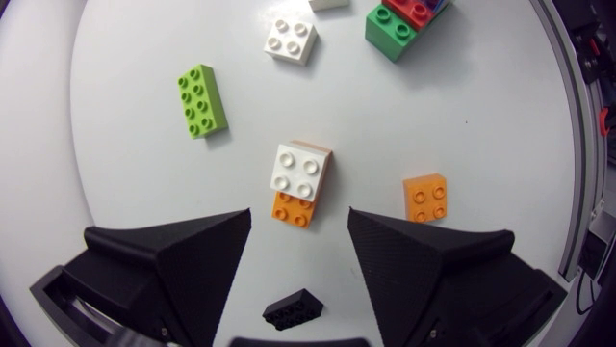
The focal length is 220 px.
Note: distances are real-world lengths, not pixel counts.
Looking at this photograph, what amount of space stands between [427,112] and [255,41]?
0.513 feet

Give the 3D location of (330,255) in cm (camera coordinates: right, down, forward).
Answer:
(3.0, 9.0, 18.4)

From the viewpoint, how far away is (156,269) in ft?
0.132

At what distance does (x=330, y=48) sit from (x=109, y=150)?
360mm

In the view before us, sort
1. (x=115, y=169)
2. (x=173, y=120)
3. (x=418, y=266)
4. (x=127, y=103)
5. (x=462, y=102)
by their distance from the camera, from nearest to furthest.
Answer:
(x=418, y=266)
(x=462, y=102)
(x=173, y=120)
(x=127, y=103)
(x=115, y=169)

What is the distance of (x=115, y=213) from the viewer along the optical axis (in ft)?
0.930

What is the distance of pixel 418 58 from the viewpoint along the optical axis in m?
0.141

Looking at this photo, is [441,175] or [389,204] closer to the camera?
[441,175]

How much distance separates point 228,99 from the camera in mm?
188

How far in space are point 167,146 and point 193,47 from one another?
0.113 meters

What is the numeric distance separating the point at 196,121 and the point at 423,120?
190mm

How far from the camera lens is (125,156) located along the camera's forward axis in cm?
24.6

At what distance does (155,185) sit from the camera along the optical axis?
23.2cm

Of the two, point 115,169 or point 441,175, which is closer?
point 441,175

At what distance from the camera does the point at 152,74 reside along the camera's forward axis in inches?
8.31

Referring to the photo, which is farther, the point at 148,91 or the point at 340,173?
the point at 148,91

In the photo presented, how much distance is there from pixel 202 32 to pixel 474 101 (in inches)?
10.38

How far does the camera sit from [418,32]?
106 millimetres

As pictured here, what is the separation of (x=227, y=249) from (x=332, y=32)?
0.549ft

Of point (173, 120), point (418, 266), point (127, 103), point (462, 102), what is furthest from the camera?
point (127, 103)

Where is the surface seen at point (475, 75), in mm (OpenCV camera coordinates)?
(149, -68, 128)

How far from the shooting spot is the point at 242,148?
19.1cm

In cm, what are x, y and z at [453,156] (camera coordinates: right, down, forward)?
(12.6, 0.0, 14.4)
